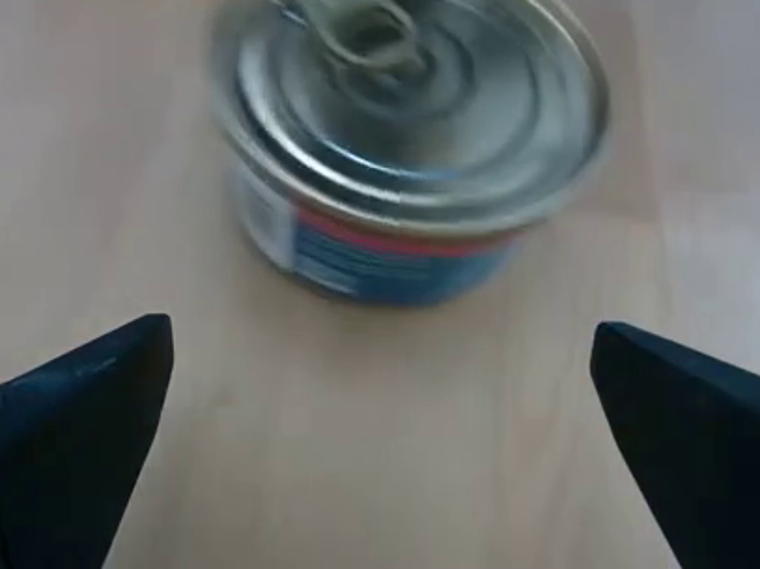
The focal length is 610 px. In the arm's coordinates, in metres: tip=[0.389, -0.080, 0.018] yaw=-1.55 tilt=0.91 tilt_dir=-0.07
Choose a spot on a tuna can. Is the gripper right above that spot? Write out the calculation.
Tuna can: at (411, 92)
Where the gripper would land: (349, 390)
Error right in the image ~ 0.009 m
Error up in the image ~ 0.052 m
Image right, in the arm's axes = (cos(yaw), sin(yaw)) = (cos(-1.55), sin(-1.55)) = (0.021, -1.000)
Image up, in the arm's axes = (-sin(yaw), cos(yaw)) = (1.000, 0.021)
Move = error right * image right + error up * image up = 0.009 * (0.021, -1.000) + 0.052 * (1.000, 0.021) = (0.052, -0.008) m
New position = tip + move = (0.389, -0.080) + (0.052, -0.008) = (0.441, -0.088) m
Distance to move = sqrt(0.052**2 + (-0.008)**2) = 0.053 m
Lined up (within 0.02 m)? 0.053 >= 0.02, so no
